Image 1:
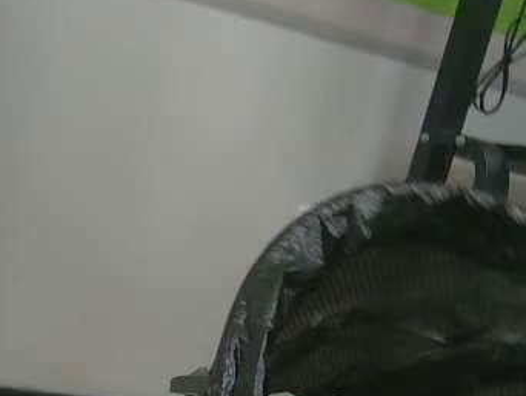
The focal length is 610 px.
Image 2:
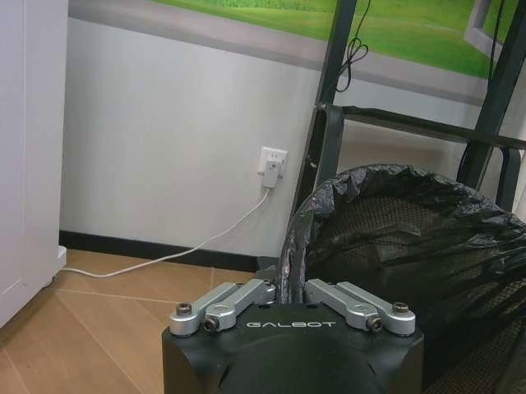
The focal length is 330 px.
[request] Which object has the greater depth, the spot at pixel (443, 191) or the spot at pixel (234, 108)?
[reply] spot at pixel (234, 108)
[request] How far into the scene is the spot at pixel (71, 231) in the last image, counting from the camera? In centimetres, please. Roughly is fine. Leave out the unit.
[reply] 104
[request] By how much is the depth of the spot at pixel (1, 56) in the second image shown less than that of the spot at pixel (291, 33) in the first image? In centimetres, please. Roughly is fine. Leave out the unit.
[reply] 46
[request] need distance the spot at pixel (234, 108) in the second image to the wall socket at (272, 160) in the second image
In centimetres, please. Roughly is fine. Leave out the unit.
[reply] 20
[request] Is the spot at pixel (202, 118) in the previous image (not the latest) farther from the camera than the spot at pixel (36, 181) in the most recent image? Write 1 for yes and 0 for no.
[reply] 1
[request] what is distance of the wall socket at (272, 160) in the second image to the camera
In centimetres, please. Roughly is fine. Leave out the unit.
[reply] 102
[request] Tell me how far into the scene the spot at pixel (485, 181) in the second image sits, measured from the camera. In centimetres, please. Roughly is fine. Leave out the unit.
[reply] 105
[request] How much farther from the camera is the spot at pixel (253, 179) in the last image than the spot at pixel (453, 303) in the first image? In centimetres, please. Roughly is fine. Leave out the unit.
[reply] 77
